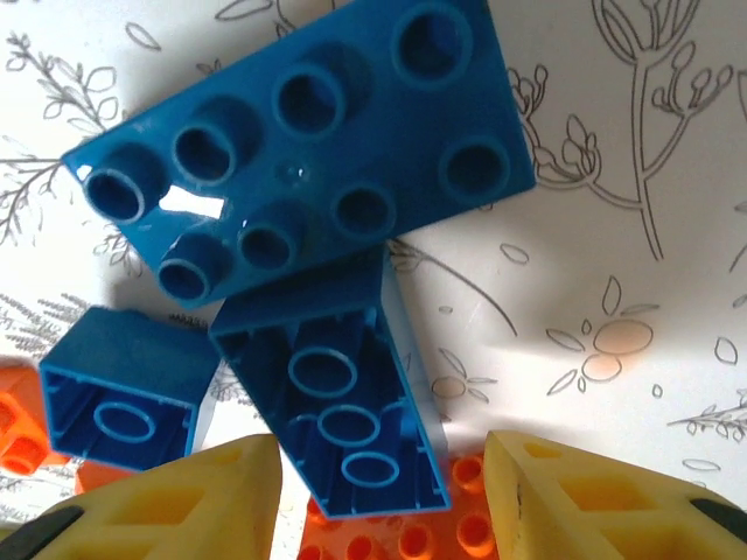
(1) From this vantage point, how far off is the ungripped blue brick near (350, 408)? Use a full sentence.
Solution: From where the picture was taken, the ungripped blue brick near (350, 408) is about 0.089 meters away.
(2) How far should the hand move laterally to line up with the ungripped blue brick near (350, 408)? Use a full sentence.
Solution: The horizontal offset in the image from the tool tip to the ungripped blue brick near (350, 408) is 0.006 meters left.
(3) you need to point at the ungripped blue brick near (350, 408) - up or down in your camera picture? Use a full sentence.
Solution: Going by the hand-eye camera, the hand must shift toward the ungripped blue brick near (350, 408) up.
